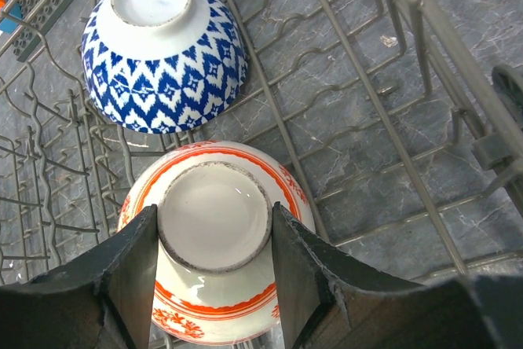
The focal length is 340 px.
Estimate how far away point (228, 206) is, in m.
0.142
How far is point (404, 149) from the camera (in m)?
0.186
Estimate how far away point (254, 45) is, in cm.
25.1
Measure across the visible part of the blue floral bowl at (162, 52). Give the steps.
Actual span ~ 10.3 cm
Opposite edges: (82, 59), (245, 59)
Span in pixels = 245 - 82 = 163 px
